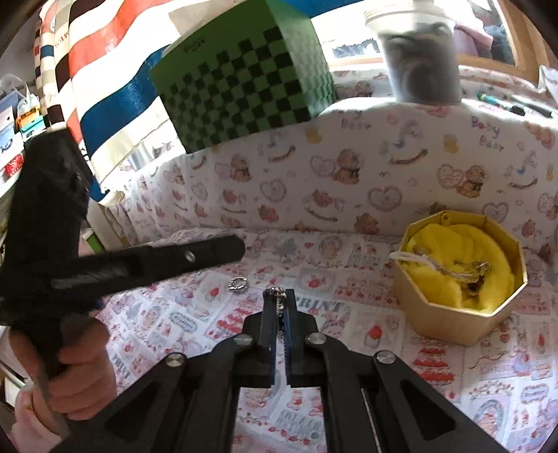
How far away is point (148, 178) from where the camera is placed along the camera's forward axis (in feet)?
1.25

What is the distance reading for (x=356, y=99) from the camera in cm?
21.2

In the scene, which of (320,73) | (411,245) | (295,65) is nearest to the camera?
(295,65)

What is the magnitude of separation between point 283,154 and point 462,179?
190 mm

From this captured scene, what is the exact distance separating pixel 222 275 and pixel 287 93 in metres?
0.21

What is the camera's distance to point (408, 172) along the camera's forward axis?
0.18 metres

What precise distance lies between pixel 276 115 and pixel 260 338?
0.595 feet

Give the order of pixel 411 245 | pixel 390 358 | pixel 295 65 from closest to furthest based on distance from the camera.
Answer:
pixel 390 358, pixel 295 65, pixel 411 245

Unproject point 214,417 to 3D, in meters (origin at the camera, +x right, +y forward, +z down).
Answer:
(-0.017, 0.039, 0.049)

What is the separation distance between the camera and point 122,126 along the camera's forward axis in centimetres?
25.6

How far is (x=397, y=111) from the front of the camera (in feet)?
0.51

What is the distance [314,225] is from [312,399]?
0.20m

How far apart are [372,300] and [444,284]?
0.07 metres

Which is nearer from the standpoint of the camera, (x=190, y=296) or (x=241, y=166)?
(x=190, y=296)

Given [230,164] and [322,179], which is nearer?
[322,179]

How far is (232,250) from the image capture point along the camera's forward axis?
0.452 ft

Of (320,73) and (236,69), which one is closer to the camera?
(236,69)

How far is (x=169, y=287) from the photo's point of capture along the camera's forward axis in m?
0.27

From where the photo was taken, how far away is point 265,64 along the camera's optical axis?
15.4cm

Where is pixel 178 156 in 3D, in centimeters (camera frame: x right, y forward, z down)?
(-15.8, 31.2, -11.1)

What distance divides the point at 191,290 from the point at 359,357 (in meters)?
0.23

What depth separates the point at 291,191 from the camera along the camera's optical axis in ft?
0.86

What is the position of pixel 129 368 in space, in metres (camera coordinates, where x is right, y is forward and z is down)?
(-0.172, 0.170, 0.159)
